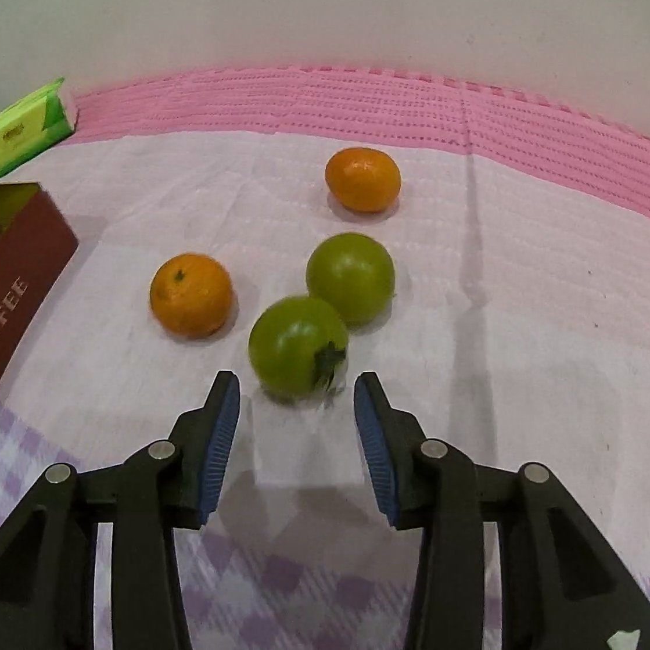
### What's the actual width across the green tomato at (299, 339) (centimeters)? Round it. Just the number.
3

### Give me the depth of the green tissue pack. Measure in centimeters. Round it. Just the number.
29

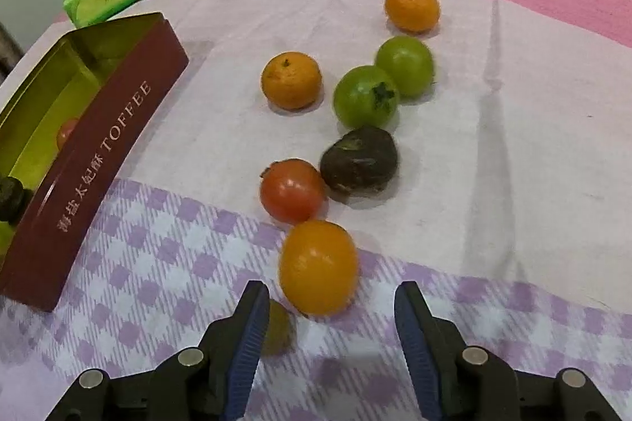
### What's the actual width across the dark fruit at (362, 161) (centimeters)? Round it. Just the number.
4

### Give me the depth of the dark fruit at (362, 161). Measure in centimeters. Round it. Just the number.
15

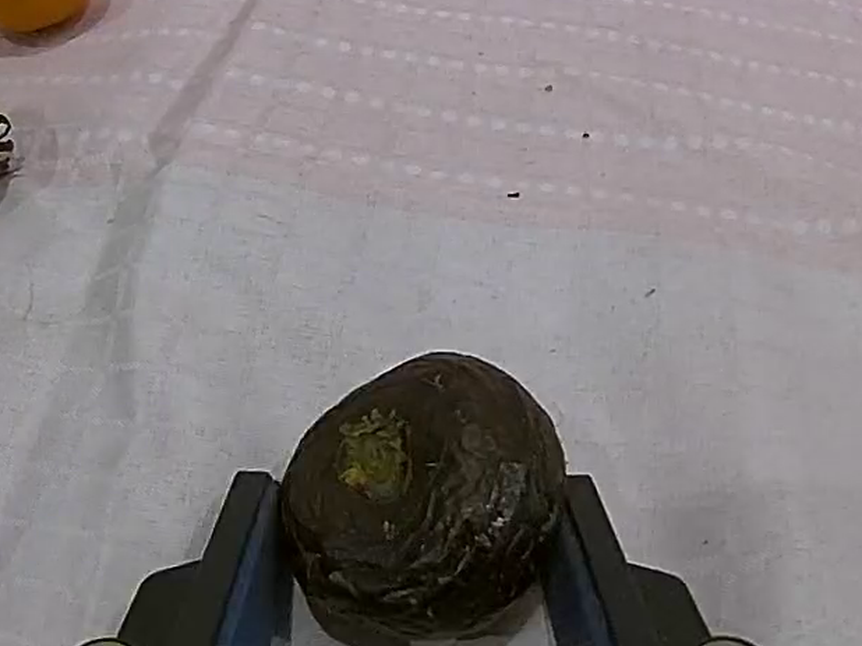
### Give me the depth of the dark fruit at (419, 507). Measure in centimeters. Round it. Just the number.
10

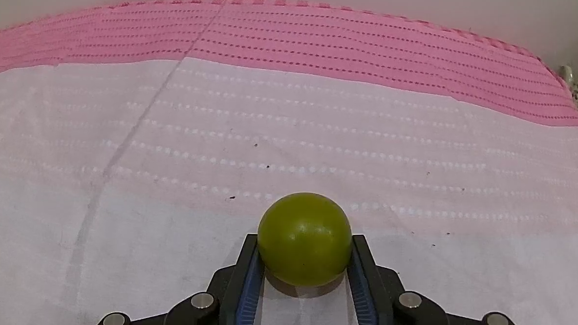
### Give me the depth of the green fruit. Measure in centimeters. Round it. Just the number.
10

